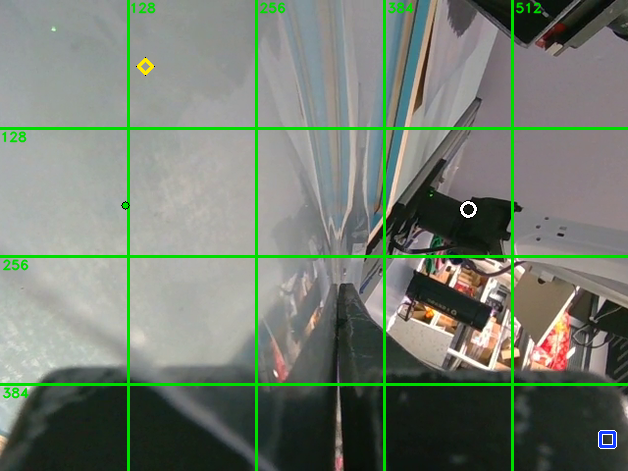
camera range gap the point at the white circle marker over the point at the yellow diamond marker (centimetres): 47
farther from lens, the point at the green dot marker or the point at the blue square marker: point at the green dot marker
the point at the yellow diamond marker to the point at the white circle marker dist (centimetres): 55
